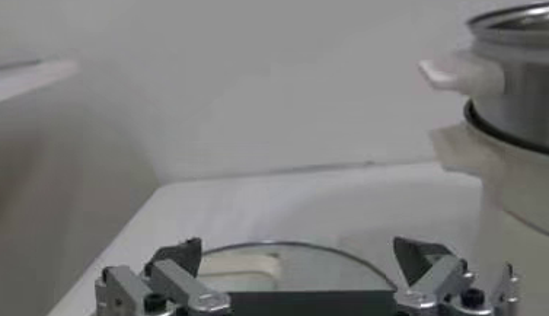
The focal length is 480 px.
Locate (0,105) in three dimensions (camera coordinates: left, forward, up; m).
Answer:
(0.431, 0.745, 0.082)

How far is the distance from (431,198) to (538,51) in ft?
1.089

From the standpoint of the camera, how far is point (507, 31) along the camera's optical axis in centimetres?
28.9

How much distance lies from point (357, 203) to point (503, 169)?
285 mm

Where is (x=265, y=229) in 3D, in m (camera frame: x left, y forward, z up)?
(0.010, 0.562, -0.082)

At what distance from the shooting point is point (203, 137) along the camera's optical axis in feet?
2.379

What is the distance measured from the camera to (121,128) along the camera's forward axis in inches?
28.94

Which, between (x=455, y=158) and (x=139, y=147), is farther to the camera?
(x=139, y=147)

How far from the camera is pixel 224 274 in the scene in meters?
0.361

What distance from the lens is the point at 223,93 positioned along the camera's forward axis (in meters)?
0.698

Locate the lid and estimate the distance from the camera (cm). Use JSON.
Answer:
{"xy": [242, 262], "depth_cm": 36.6}

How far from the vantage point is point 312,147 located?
0.710 metres

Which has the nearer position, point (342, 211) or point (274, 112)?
point (342, 211)

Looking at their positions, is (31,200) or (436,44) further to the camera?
(31,200)

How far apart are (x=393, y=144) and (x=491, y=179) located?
36.2cm

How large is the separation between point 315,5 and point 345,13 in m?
0.043

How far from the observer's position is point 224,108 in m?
0.705

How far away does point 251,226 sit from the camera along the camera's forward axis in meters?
0.575
